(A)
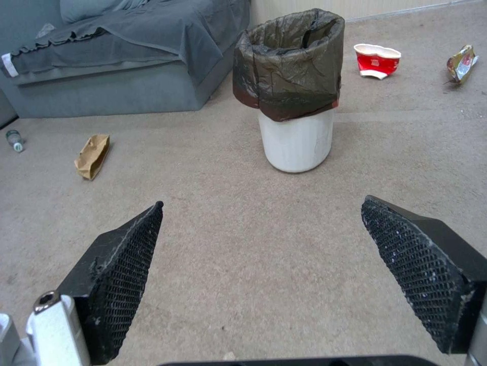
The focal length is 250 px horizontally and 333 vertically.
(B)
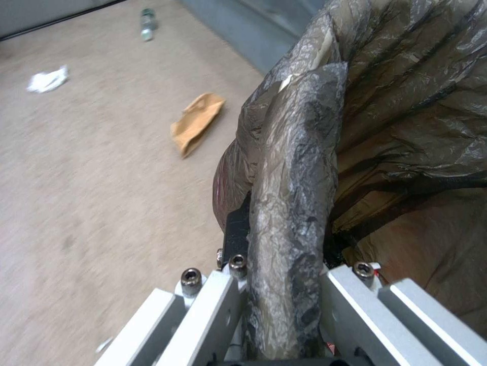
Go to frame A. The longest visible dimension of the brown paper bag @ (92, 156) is 191 millimeters.
